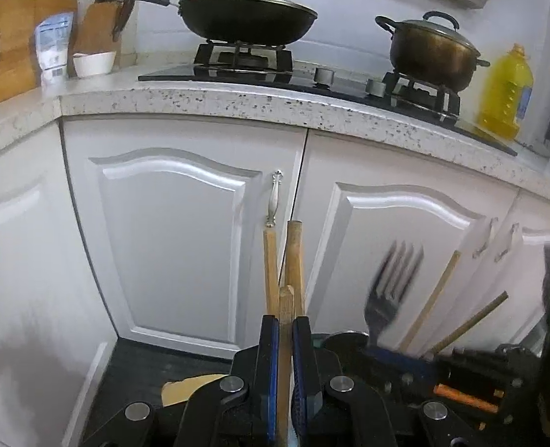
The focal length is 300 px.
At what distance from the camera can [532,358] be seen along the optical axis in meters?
0.129

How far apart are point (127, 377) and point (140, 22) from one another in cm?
114.6

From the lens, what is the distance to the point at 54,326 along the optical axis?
478mm

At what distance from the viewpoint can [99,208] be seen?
546mm

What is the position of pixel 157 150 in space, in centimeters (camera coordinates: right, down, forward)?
(-19.7, -12.7, 47.7)

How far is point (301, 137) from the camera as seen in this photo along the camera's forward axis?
45.4 cm

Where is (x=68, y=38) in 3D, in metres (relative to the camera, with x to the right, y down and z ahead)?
(-0.538, -0.503, 0.543)

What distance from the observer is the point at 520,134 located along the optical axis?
35.05 inches

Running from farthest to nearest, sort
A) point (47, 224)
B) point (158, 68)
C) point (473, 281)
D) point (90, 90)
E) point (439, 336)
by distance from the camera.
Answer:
point (439, 336) > point (158, 68) > point (473, 281) > point (47, 224) > point (90, 90)

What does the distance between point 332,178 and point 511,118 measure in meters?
0.768

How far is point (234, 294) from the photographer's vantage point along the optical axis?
0.655 m

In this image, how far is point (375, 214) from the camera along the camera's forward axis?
523mm

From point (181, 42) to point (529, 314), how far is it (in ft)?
4.703

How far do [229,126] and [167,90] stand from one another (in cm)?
11.2

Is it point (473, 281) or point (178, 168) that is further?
point (473, 281)

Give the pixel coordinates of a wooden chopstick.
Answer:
(286, 321)

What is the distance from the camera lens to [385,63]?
34.03 inches

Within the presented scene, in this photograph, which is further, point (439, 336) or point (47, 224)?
point (439, 336)
